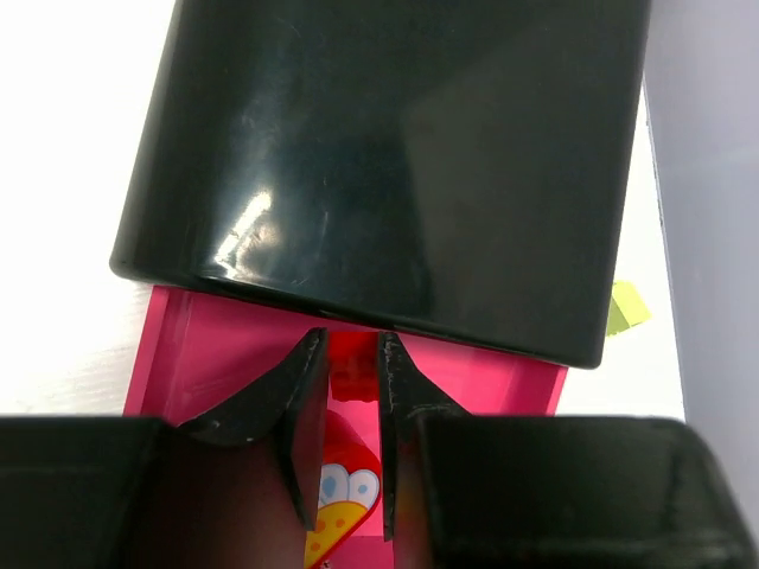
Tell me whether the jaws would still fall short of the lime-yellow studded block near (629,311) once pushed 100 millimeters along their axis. yes
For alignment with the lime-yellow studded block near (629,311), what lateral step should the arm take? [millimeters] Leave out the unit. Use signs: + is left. -232
